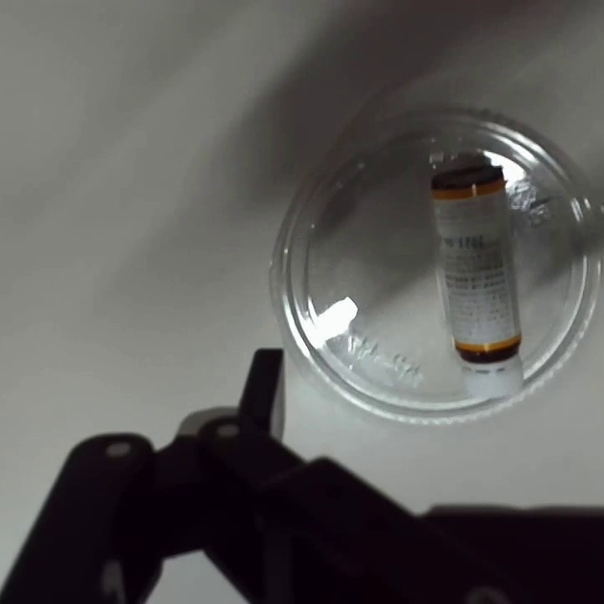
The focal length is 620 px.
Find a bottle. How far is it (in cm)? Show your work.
Position in the image: (477, 273)
Edges: (464, 155), (490, 398)
Apparent size = √((490 − 464)² + (398 − 155)²) = 244 px
Actual size ≈ 8.9 cm
Depth = focal length × actual size ÷ apparent size = 620 × 8.9 ÷ 244 = 22.6 cm
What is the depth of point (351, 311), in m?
0.238
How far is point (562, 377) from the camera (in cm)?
24.2
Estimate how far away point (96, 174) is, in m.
0.228
